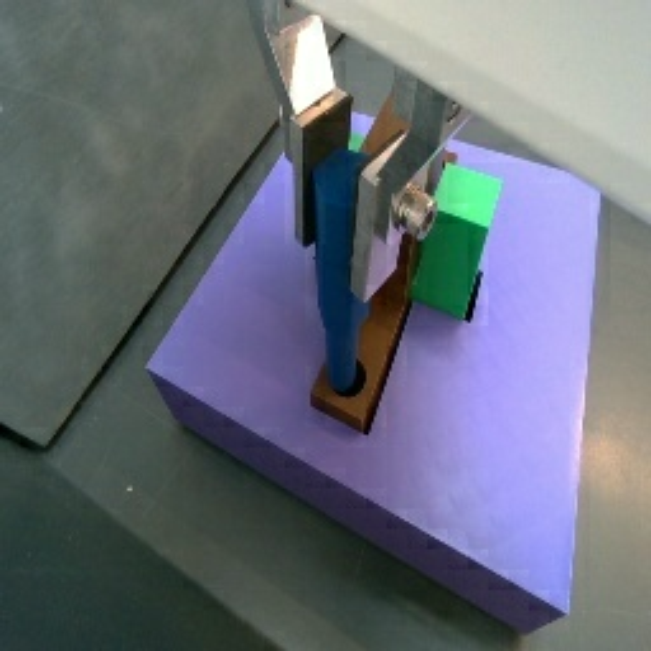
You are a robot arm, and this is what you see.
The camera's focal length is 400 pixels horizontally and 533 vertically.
Checking: how far is point (570, 258) from my camera right now?
A: 9.9 inches
B: 20.6 inches
Answer: A
What's the straight distance from point (570, 258) over to point (204, 222)?
A: 11.6 inches
B: 5.9 inches
C: 8.3 inches
D: 4.2 inches
Answer: A
distance from camera to point (553, 334)?
A: 3.3 inches
B: 5.5 inches
C: 14.5 inches
D: 8.9 inches
Answer: D
